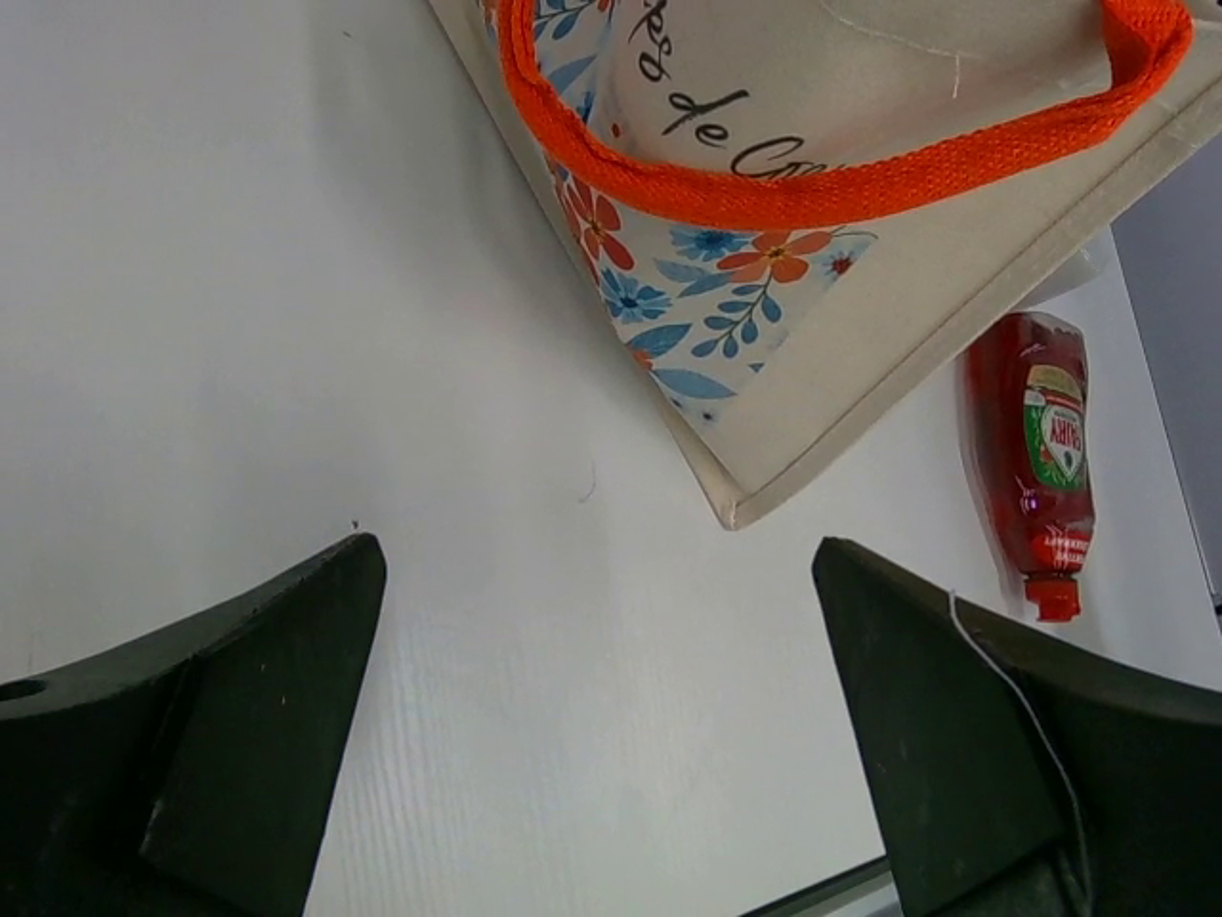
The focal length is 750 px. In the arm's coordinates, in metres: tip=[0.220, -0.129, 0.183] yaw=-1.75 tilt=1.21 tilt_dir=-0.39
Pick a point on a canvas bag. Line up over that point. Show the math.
Canvas bag: pixel (787, 281)
Spot straight below the gripper: (392, 620)
Offset right in the image ≈ 0.122 m
Offset up in the image ≈ 0.135 m
Image right, in the arm's axes = (cos(yaw), sin(yaw)) = (cos(-1.75), sin(-1.75)) = (-0.178, -0.984)
Image up, in the arm's axes = (-sin(yaw), cos(yaw)) = (0.984, -0.178)
Move = offset right × image right + offset up × image up = 0.122 × (-0.178, -0.984) + 0.135 × (0.984, -0.178) = (0.111, -0.144) m
Target = tip + move = (0.220, -0.129) + (0.111, -0.144) = (0.331, -0.273) m
Length of the move = √(0.111² + (-0.144)²) = 0.182 m
Lined up to begin with (within 0.02 m)? 0.182 ≥ 0.02, so no
